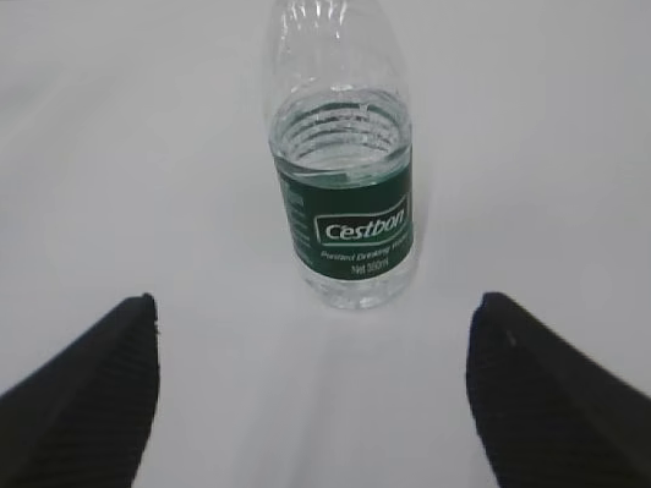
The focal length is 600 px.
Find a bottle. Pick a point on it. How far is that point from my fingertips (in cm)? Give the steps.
Where the fingertips would meet: at (307, 315), depth ≈ 12.1 cm
Bottle: at (337, 100), depth ≈ 22.2 cm
Forward = object depth − fingertip depth = 22.2 − 12.1 = 10.1 cm
Right of the fingertips ≈ 1.0 cm
Down from the fingertips ≈ -5.8 cm
Total distance = √(forward² + right² + down²) = √(10.1² + 1.0² + (-5.8)²) = 11.7 cm
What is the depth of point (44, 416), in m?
0.077
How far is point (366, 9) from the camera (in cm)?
52.6
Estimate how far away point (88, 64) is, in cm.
52.3
